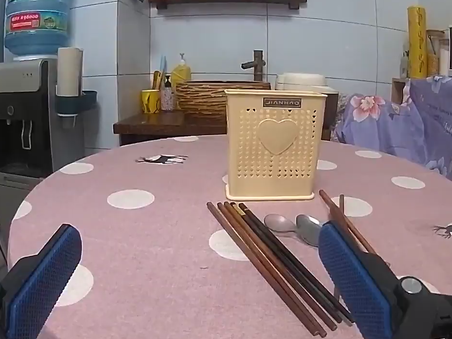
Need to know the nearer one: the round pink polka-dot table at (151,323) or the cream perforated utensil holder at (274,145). The round pink polka-dot table.
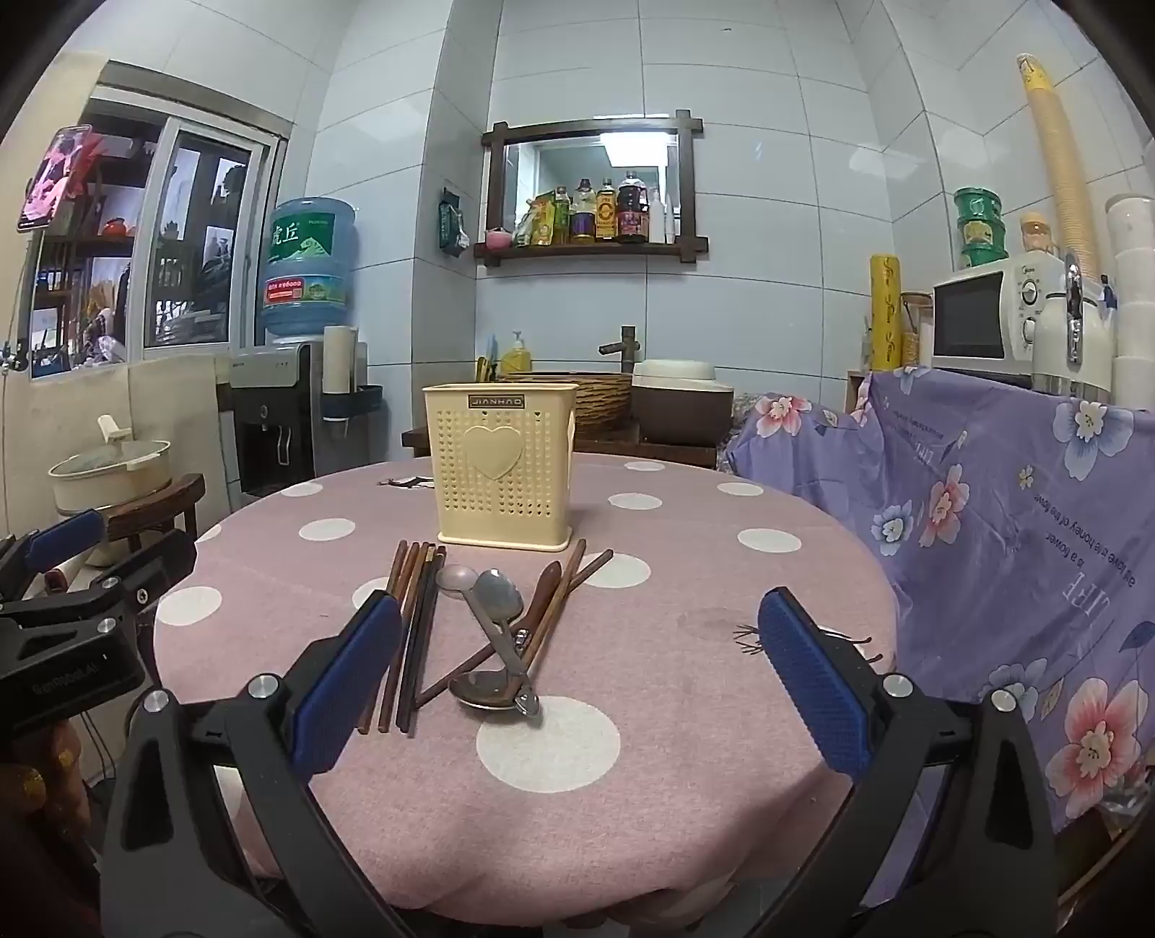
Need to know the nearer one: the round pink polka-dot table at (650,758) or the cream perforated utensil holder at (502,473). The round pink polka-dot table.
